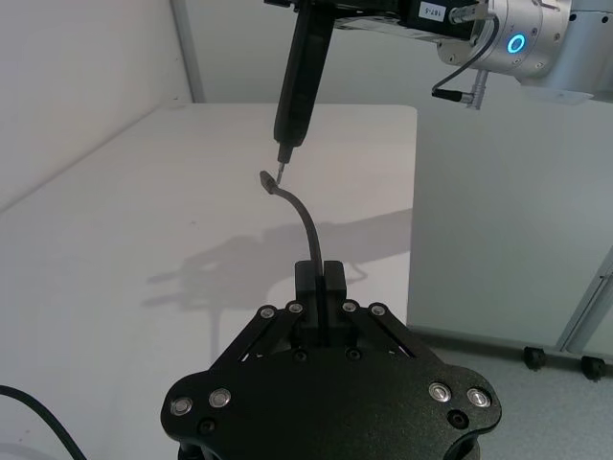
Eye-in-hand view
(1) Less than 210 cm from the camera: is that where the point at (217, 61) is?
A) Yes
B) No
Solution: A)
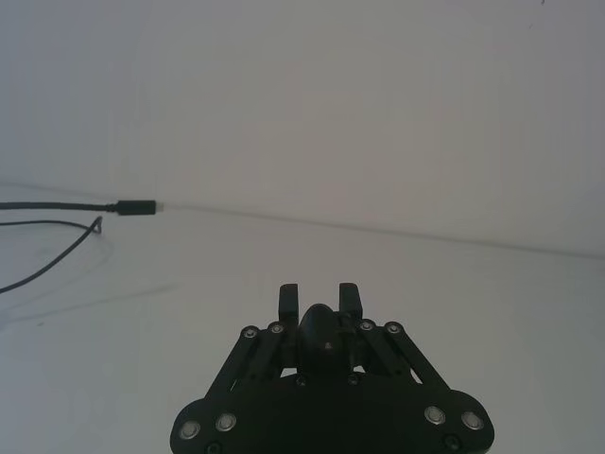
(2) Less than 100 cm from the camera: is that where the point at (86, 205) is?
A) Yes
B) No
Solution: A)
